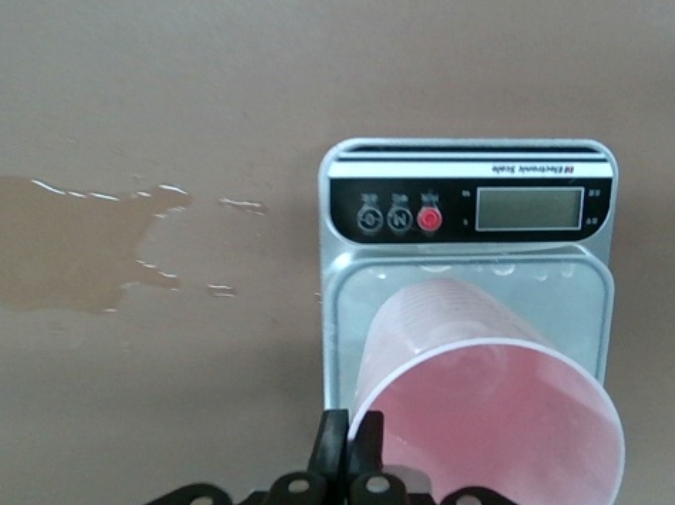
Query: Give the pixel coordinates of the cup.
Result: 494,427
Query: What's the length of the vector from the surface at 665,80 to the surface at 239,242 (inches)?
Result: 9 inches
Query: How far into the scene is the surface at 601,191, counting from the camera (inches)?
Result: 10 inches
